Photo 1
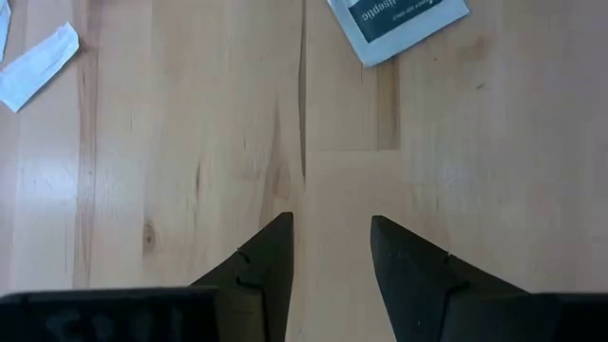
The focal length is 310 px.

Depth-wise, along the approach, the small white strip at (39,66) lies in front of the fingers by 4 inches.
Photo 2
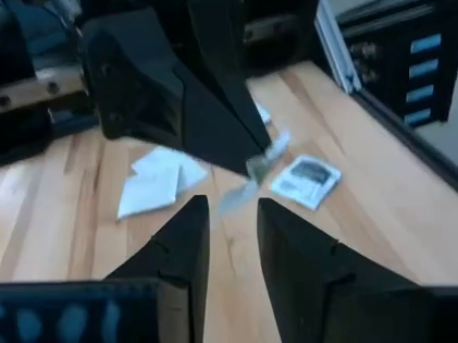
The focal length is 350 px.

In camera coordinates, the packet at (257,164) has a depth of 5 inches.
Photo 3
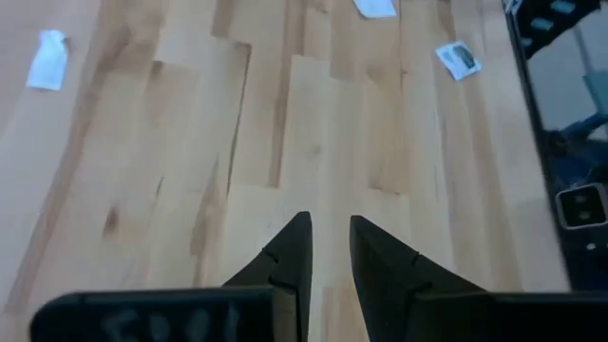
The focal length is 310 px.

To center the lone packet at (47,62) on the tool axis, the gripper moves 9 inches to the left and 2 inches up.
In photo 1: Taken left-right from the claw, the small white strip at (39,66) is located 7 inches to the left.
